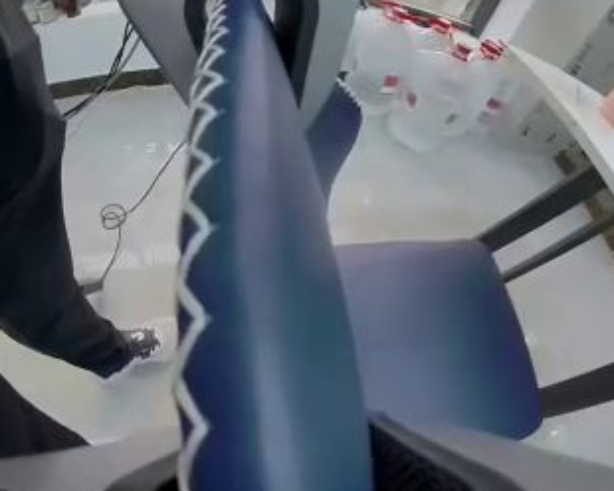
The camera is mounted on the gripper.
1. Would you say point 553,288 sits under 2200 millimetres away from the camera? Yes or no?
Yes.
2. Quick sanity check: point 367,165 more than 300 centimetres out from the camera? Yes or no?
No.
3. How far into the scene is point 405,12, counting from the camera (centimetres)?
110.3 centimetres or so.
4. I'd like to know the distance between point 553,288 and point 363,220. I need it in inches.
Just about 39.3 inches.
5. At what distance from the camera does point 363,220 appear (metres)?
About 1.141 metres.
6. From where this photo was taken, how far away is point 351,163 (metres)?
I'd estimate 1.286 metres.
